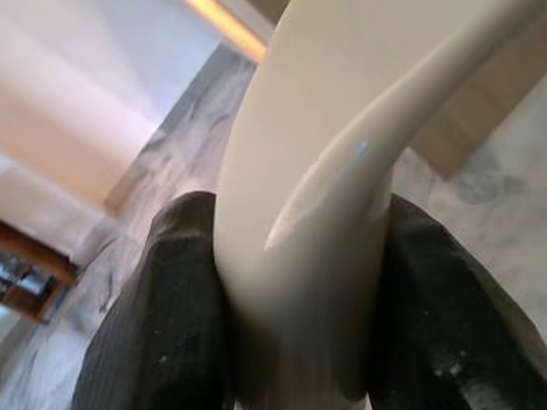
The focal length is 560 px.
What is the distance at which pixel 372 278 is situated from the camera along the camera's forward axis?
0.221 feet

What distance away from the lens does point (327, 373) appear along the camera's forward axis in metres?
0.073

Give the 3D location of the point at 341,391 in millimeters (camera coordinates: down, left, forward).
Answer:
(26, -9, 77)

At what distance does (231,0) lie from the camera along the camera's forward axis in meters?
1.117

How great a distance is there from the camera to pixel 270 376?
0.073 m

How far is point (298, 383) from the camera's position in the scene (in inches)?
2.89

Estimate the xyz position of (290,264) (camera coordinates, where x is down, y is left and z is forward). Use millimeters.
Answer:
(7, -2, 62)

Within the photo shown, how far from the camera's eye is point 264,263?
2.50 inches

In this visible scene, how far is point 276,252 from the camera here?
6.2cm

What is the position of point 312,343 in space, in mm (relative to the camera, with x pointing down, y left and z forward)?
(17, -5, 69)

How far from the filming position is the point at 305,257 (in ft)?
0.201

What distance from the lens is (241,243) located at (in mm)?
66
